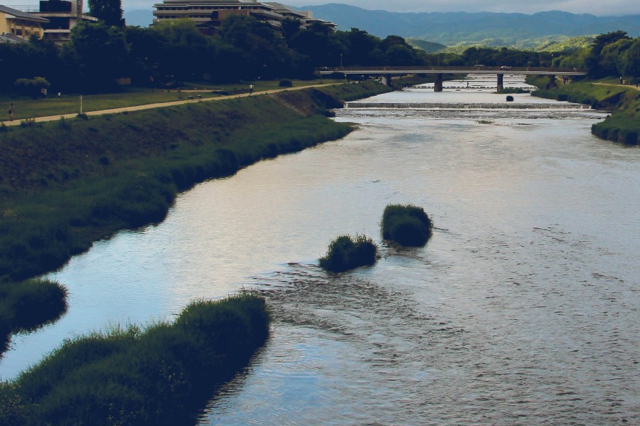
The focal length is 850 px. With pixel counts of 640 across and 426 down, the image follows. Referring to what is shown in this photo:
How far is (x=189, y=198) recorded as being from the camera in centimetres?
5115

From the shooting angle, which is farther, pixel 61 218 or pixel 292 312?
pixel 61 218

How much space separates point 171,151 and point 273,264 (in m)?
30.7

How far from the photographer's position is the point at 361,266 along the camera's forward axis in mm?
34287

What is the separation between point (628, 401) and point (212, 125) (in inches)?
2352

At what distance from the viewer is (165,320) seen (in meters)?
27.3

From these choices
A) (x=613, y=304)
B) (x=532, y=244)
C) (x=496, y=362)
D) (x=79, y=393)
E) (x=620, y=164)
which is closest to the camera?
(x=79, y=393)

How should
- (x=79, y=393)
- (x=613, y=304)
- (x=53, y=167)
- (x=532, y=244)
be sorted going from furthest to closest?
(x=53, y=167)
(x=532, y=244)
(x=613, y=304)
(x=79, y=393)

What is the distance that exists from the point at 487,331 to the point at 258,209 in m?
22.8

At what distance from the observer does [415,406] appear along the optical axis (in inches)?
836

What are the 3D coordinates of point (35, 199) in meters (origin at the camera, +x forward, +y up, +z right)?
(43.87, 0.82, -13.64)

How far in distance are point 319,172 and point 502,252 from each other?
2598 cm

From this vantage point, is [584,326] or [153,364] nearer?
[153,364]

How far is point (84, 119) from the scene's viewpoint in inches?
2417

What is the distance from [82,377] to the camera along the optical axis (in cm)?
2093

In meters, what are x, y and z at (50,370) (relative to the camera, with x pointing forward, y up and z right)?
(21.71, -3.60, -6.21)

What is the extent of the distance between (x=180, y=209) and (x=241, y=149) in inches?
818

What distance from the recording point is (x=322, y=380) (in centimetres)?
2292

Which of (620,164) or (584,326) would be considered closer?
(584,326)

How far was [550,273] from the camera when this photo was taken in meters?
32.6

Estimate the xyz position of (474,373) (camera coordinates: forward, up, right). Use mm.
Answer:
(23024, -4239, 4173)

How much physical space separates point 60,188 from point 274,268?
17.9m

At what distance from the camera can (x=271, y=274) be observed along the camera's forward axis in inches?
1313
